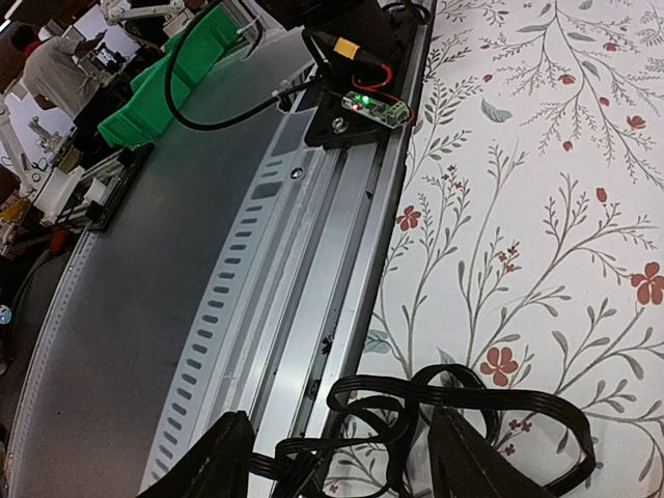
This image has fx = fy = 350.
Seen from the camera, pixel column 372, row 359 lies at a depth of 16.2cm.
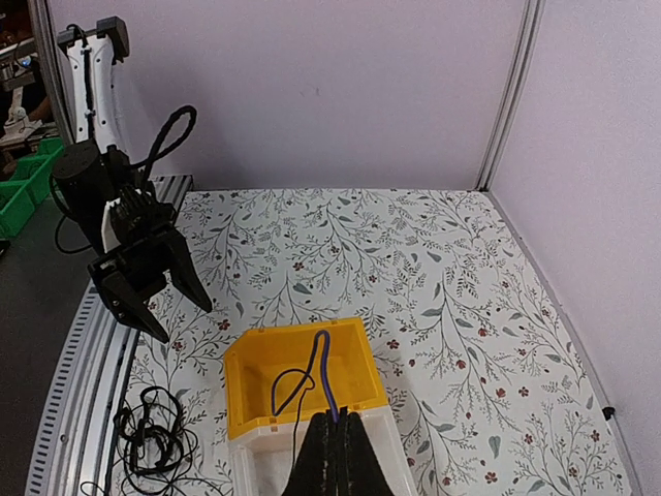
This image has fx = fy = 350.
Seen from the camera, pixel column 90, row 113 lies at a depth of 35.6cm.
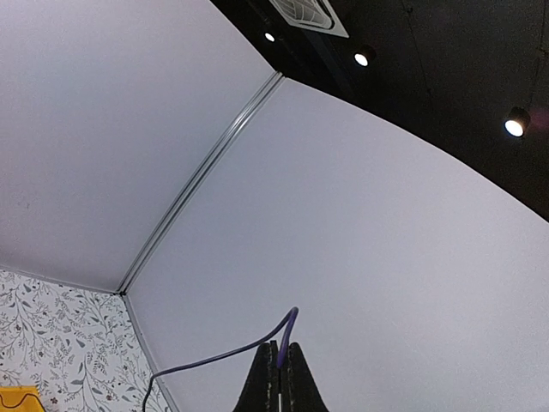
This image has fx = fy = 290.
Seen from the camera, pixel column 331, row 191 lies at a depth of 65.5cm.
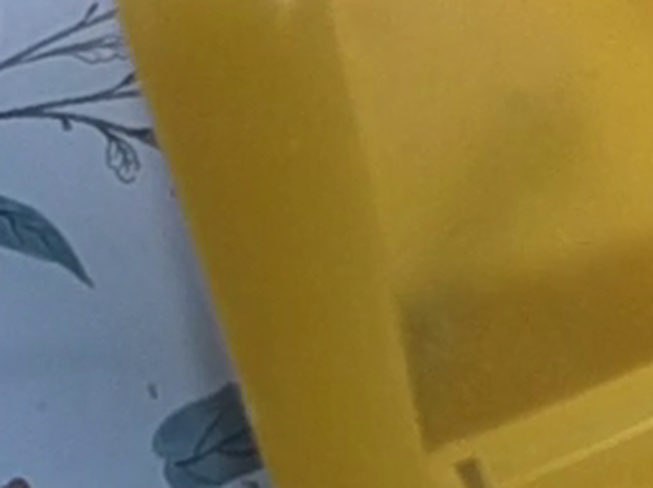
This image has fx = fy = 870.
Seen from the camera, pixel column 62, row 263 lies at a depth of 11.9cm.
